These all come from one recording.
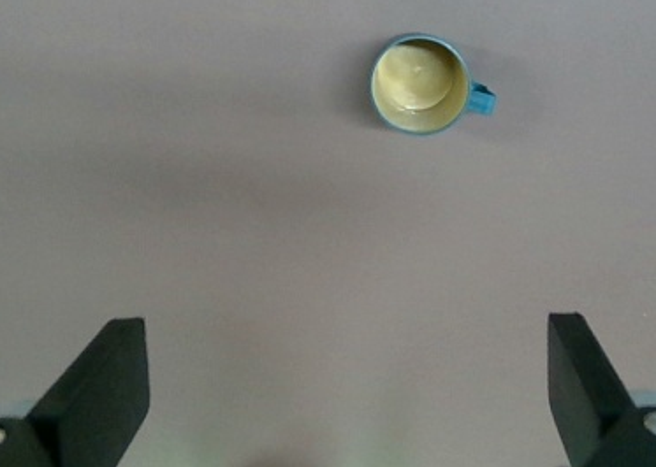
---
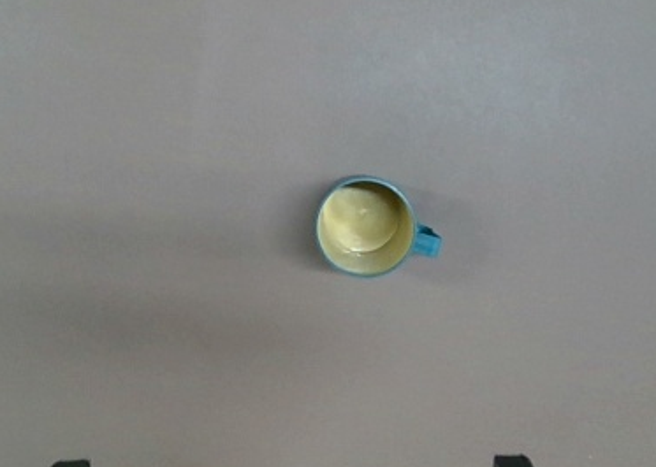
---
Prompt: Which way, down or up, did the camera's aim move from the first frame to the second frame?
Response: up

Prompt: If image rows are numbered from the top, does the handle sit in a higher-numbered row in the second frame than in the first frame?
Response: yes

